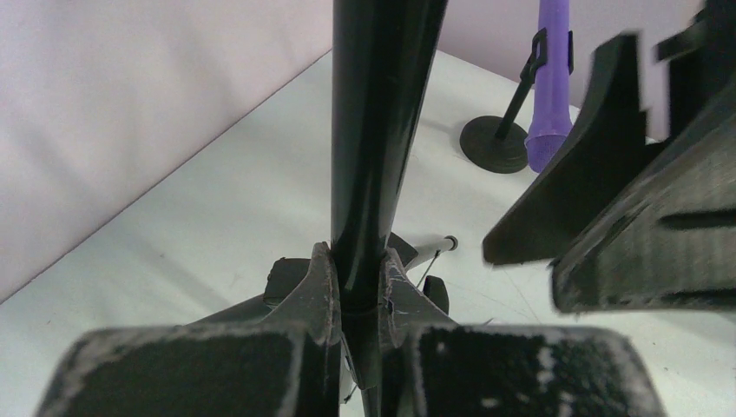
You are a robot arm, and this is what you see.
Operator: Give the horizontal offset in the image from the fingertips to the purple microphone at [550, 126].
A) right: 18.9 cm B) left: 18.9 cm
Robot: A) right: 18.9 cm
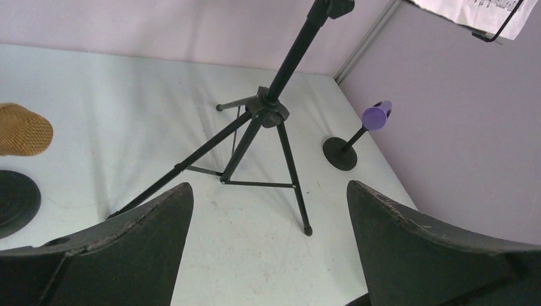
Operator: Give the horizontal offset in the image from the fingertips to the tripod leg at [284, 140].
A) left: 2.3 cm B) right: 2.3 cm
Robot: B) right: 2.3 cm
